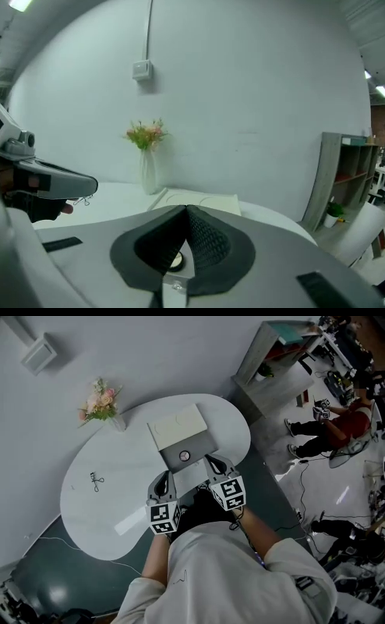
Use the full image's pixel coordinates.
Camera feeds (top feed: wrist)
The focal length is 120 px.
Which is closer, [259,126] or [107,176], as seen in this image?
[259,126]

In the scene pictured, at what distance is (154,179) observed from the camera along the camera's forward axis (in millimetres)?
501

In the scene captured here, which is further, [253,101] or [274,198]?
[274,198]

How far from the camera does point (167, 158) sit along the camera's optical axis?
22.01 inches

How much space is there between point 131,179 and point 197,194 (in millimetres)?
406

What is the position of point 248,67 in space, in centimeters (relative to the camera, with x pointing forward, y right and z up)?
(45.5, 27.4, 40.7)

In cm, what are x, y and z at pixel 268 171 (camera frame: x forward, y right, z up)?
(54.4, 38.6, -8.9)

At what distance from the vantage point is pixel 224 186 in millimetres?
569

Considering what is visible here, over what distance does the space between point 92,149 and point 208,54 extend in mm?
826

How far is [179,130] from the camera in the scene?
53.2 cm

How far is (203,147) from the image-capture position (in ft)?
1.774

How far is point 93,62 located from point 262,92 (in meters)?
0.978

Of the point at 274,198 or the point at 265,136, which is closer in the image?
the point at 265,136

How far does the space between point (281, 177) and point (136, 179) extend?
0.778 m

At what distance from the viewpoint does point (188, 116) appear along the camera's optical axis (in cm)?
51.7

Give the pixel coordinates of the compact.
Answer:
(174, 260)

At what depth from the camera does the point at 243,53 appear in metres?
0.441

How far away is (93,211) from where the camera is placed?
13.40 inches
